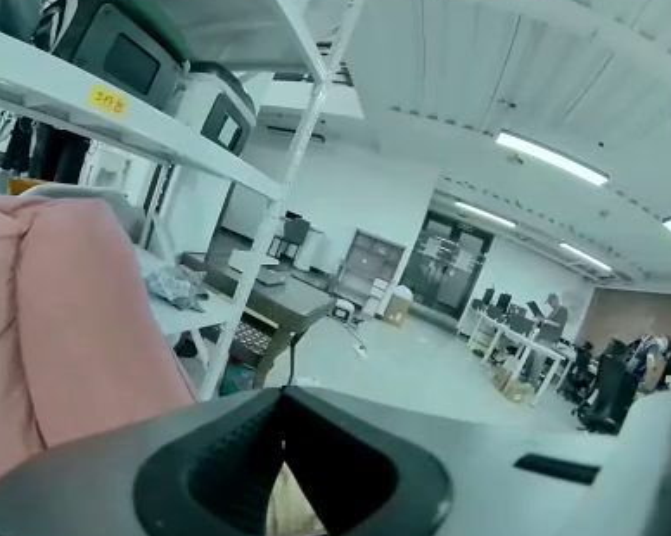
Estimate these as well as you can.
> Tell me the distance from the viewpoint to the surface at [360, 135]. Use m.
4.047 m from the camera.
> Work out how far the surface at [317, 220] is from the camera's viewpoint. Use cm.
I'd say 446.5 cm.
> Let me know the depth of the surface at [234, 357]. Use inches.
About 44.5 in.
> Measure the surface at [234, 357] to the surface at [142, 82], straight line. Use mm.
My estimate is 1124 mm.
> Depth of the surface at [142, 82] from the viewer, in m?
It's about 0.342 m away.
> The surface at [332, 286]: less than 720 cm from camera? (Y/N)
Y.
